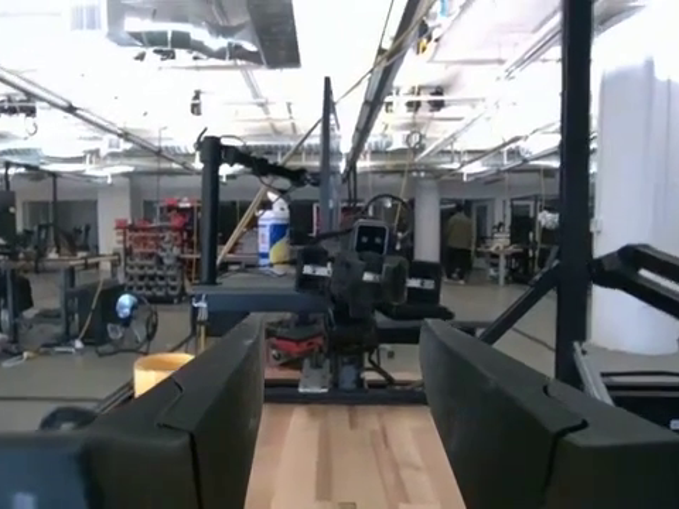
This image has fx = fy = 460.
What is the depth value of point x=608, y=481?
About 5.2 cm
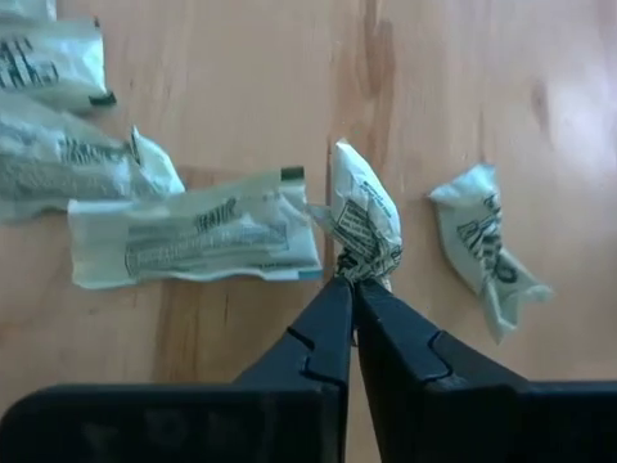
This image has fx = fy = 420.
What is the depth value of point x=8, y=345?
About 9.9 cm
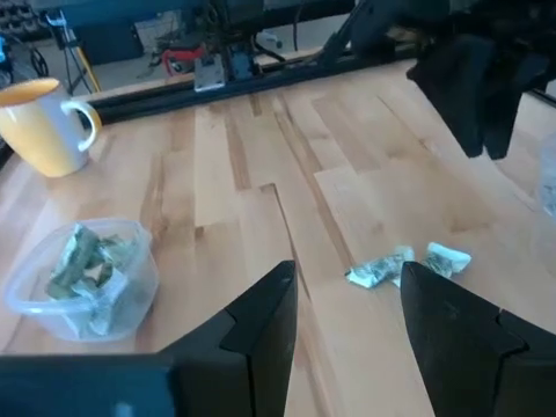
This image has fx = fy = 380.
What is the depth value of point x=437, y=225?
About 31.7 cm
